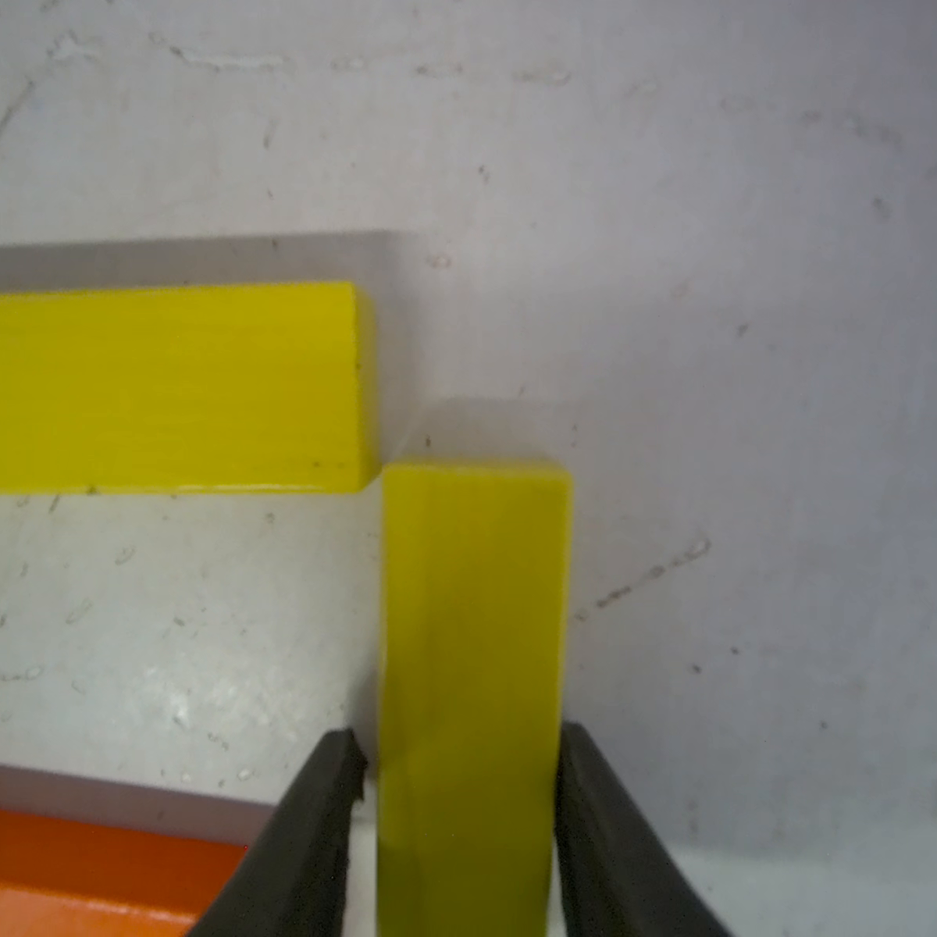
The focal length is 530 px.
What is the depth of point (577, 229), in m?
0.09
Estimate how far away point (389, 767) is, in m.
0.08
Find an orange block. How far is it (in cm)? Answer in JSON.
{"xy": [33, 868], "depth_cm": 9.4}
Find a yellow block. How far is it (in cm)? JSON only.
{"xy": [474, 618], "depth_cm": 7.8}
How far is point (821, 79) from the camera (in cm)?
8.3
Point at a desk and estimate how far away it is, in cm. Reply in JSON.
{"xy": [845, 407], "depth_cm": 8.7}
